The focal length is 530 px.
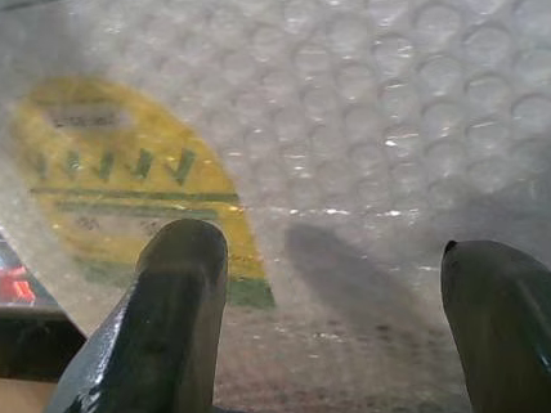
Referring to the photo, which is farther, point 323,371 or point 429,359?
point 323,371

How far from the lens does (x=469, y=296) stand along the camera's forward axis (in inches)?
3.86

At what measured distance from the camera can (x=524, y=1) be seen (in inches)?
3.45

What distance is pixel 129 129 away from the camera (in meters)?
0.14

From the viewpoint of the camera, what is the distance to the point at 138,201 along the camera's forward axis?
0.504 feet

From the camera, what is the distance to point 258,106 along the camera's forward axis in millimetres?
119

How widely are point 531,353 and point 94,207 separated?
5.27 inches

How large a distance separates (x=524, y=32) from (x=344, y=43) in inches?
1.29

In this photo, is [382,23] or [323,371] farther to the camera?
[323,371]

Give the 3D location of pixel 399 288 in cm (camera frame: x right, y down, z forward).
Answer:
(3.3, 2.2, 13.7)

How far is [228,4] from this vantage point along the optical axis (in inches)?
4.21

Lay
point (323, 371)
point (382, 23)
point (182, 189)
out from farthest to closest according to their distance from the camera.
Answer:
point (323, 371)
point (182, 189)
point (382, 23)

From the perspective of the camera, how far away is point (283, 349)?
0.18m

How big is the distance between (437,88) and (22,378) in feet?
1.64

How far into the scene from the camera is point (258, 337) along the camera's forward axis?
0.18m

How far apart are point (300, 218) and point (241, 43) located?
0.152 feet

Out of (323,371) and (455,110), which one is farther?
(323,371)

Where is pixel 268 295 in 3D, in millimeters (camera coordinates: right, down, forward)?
(-2, 27, 159)

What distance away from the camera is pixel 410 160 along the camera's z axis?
0.11 m

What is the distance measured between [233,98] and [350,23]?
33 mm

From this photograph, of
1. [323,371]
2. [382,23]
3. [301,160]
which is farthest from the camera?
[323,371]

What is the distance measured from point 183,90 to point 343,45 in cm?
4.1

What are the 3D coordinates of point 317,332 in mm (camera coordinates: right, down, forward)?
(13, 39, 163)
